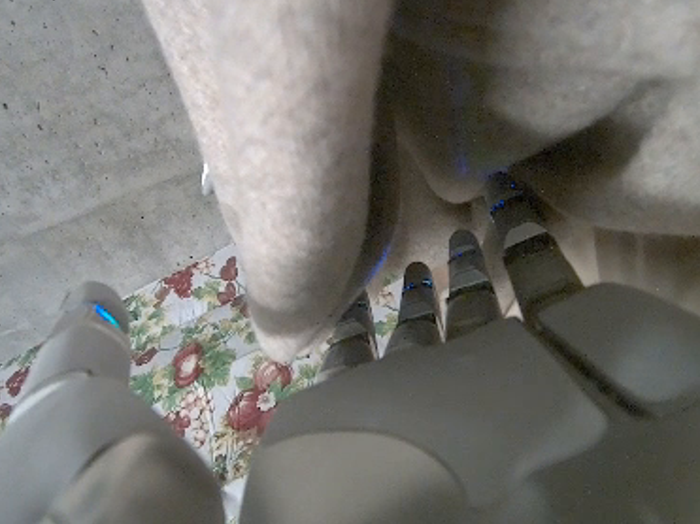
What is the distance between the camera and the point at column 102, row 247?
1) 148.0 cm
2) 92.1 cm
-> 2
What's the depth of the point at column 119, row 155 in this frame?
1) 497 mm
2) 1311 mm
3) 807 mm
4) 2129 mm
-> 3
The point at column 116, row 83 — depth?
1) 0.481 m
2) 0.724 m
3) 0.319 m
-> 2
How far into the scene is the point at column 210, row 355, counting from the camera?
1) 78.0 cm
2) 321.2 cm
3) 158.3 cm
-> 1
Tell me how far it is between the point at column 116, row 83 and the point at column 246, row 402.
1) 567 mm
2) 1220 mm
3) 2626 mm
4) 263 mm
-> 1
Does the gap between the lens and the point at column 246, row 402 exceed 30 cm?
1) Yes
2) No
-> 1
